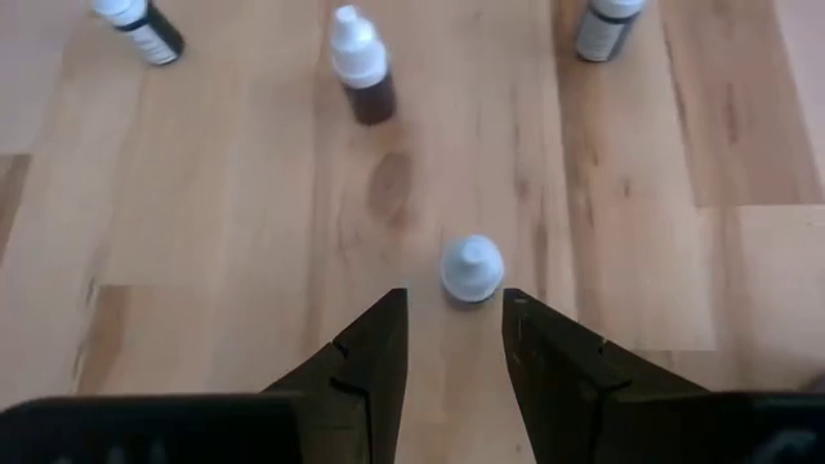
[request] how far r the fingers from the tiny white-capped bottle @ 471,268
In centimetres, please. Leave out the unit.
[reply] 1.1
